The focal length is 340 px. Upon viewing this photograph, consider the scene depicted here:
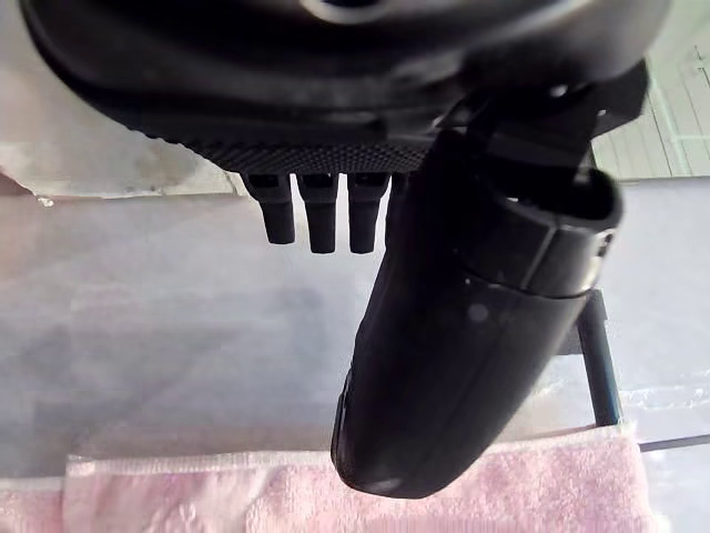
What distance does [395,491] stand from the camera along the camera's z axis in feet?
0.258

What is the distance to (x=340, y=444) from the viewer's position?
8.6 centimetres

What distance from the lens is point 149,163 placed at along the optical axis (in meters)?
0.227

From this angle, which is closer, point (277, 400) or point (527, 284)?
point (527, 284)

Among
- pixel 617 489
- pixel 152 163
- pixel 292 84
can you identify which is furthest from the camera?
pixel 152 163

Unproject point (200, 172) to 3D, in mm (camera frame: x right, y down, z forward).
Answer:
(-125, -79, 248)

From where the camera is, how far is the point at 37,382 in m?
0.237

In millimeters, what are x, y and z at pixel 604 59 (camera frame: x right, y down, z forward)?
(32, -30, 46)

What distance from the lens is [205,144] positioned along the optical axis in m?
0.063

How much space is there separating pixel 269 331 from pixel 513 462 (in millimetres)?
178

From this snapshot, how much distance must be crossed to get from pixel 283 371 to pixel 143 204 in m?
0.177

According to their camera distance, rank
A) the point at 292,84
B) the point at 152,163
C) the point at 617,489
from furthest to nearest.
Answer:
the point at 152,163 → the point at 617,489 → the point at 292,84

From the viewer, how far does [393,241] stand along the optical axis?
2.48 inches

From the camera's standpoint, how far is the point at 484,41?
4.2 centimetres

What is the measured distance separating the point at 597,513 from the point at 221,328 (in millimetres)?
256

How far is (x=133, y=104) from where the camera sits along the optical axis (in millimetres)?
49

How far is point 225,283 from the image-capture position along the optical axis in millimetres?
260

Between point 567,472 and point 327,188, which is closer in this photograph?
point 327,188

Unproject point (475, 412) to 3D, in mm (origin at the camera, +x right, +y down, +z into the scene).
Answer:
(19, 24, 61)

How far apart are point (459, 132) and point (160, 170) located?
253mm

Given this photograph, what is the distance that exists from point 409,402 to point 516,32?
59 mm

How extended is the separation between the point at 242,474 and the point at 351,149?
0.176m

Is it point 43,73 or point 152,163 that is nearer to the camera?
point 43,73
